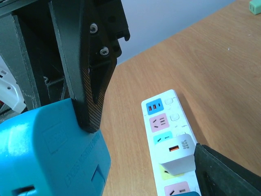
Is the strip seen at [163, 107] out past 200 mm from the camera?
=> yes
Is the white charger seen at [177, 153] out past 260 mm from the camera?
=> no
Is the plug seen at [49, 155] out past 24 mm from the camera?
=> yes
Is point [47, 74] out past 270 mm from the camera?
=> no
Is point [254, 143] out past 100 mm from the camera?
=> yes
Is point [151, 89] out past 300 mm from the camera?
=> yes
